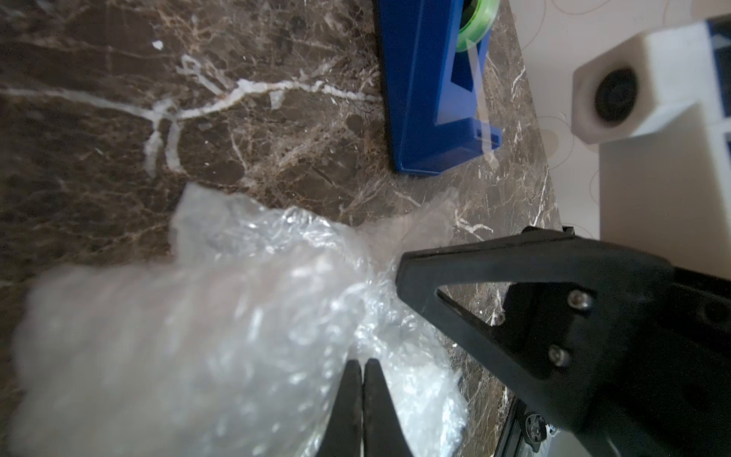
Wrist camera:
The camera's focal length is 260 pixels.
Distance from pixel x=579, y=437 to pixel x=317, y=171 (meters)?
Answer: 0.167
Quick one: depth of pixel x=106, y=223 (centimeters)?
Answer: 10.2
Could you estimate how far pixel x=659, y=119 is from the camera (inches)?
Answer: 3.5
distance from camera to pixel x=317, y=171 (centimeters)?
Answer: 16.4
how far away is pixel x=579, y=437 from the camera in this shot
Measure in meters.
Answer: 0.093
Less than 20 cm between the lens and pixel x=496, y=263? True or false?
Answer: True.
